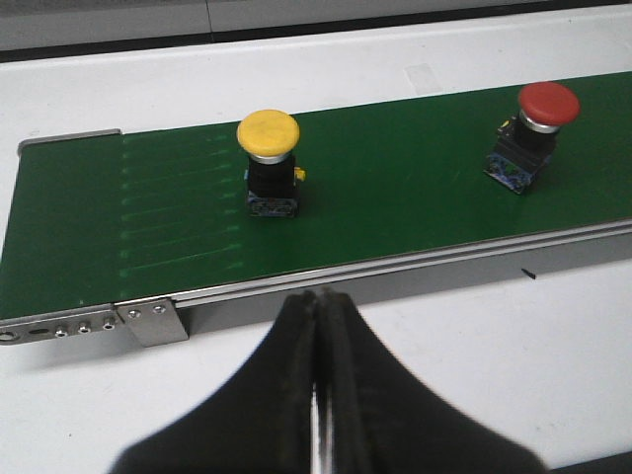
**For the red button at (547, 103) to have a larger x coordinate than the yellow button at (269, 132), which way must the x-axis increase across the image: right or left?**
right

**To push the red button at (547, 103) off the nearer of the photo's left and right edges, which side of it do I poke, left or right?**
left

